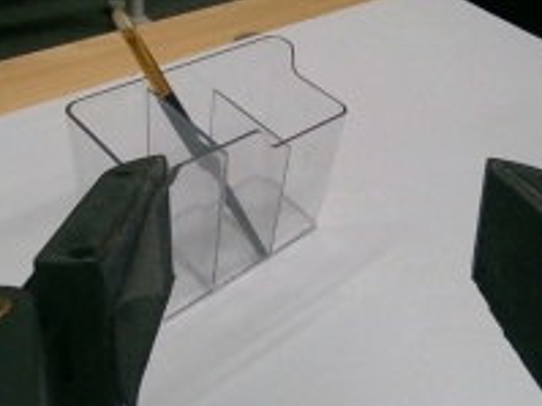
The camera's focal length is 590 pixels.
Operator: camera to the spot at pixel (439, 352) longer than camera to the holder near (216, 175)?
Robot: yes
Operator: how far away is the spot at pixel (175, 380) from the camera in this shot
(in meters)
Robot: 0.277 m
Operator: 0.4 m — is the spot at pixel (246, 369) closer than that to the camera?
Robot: yes
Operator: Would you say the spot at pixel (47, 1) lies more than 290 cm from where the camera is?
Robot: no
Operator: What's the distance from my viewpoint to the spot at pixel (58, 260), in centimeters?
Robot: 6.9 cm
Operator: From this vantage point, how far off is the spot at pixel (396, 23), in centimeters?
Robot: 58.1 cm
